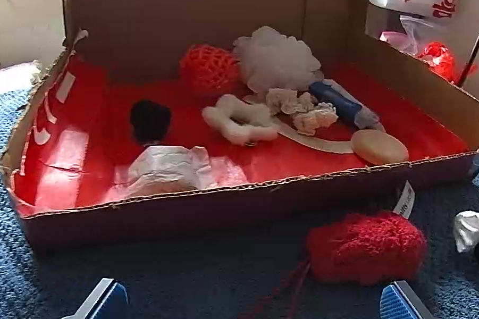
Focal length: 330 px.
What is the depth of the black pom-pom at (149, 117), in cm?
27.8
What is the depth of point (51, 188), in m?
0.177
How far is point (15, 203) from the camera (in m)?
0.131
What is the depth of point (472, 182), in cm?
26.6
